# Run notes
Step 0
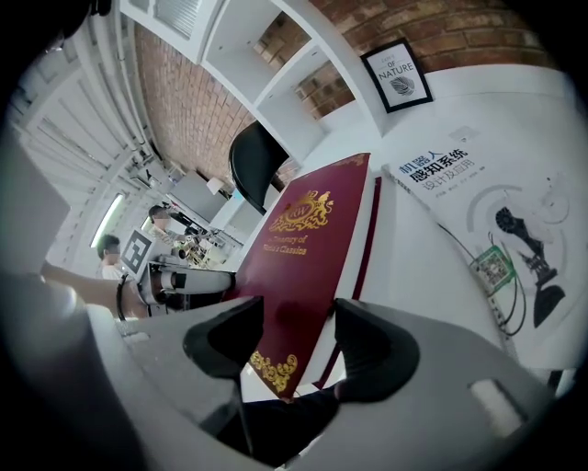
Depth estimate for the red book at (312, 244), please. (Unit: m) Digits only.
0.119
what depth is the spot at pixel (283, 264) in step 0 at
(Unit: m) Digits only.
0.123
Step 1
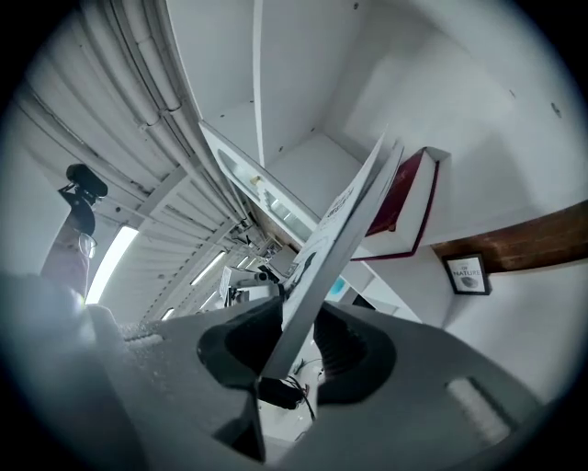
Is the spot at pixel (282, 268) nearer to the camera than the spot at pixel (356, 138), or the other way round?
spot at pixel (356, 138)
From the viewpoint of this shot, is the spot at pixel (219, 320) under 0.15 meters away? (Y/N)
Y
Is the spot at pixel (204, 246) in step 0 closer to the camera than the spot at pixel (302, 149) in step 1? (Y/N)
N
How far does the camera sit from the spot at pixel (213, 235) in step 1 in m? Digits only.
2.906
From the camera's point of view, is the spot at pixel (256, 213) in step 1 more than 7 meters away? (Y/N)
N
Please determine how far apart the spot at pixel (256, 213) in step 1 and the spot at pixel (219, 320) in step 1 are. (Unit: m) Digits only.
2.894
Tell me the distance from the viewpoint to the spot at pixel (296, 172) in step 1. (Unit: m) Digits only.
0.348
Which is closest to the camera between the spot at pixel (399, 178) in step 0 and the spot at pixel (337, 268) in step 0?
spot at pixel (337, 268) in step 0
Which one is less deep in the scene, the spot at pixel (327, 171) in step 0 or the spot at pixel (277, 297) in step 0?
spot at pixel (277, 297) in step 0
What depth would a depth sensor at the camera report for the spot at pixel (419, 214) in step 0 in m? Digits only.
0.122
